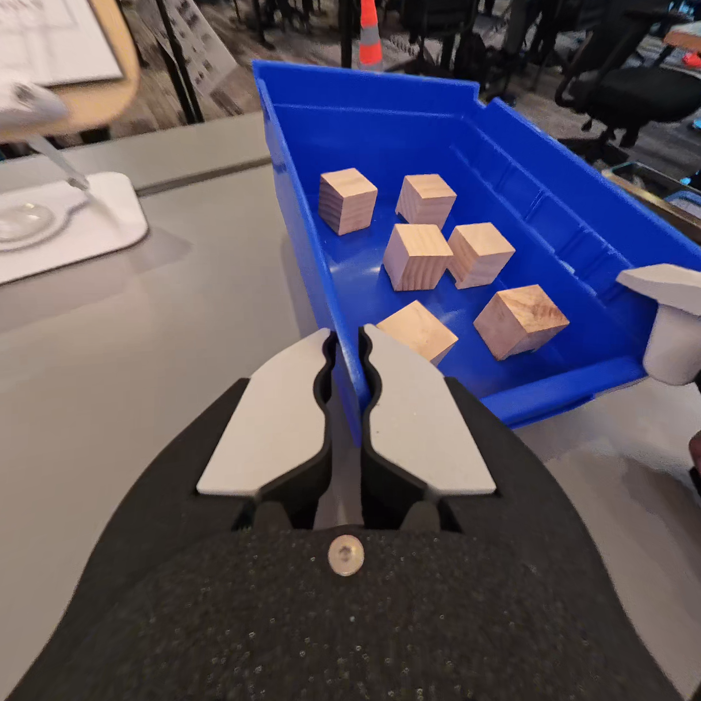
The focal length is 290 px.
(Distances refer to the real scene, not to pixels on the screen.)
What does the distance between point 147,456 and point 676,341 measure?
32.5 centimetres

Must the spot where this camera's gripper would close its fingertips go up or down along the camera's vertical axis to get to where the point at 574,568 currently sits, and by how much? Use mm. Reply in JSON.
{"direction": "down", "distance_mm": 47}

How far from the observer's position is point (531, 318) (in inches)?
8.10

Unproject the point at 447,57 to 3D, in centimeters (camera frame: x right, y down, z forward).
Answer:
(84.3, -254.4, 255.7)

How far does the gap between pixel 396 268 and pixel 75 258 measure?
319mm

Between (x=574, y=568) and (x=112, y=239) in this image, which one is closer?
(x=574, y=568)

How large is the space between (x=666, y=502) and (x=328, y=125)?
37.9cm

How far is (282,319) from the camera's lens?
0.263 metres

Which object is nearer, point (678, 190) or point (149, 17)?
point (678, 190)

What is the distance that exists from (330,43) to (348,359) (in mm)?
4691

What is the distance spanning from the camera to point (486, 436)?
75 millimetres

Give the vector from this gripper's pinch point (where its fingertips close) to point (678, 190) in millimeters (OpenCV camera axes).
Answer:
(1028, -493, 779)

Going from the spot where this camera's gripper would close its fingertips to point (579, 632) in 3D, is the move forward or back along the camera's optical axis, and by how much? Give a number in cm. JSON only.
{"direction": "back", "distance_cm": 10.2}

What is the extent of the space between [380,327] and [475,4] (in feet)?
10.440

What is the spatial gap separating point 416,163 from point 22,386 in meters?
0.402

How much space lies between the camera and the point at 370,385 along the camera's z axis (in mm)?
102

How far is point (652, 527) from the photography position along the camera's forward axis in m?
0.179

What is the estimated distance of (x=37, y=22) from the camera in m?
0.192

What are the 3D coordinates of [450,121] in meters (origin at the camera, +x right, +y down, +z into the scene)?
(0.099, -0.227, 0.292)

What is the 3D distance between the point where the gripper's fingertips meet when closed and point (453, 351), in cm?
11.8

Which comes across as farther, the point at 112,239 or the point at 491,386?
the point at 112,239

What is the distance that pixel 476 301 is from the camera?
0.259 metres

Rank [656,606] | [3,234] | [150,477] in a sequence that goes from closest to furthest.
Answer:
[150,477]
[656,606]
[3,234]

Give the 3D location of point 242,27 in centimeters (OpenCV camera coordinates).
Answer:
(-131.6, -394.2, 358.6)

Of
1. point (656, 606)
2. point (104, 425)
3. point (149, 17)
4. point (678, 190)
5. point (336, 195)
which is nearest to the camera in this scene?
point (656, 606)

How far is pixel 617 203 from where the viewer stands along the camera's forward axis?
19.3 cm

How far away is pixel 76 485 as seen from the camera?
18.6 cm
